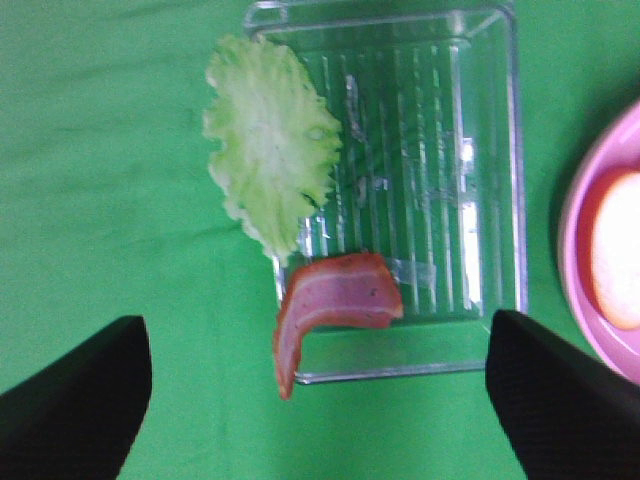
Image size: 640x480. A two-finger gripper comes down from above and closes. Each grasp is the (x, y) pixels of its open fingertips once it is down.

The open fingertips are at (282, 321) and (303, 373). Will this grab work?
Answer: No

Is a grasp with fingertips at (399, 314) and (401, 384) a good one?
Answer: Yes

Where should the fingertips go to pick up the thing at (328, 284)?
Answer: [[243, 370], [355, 338]]

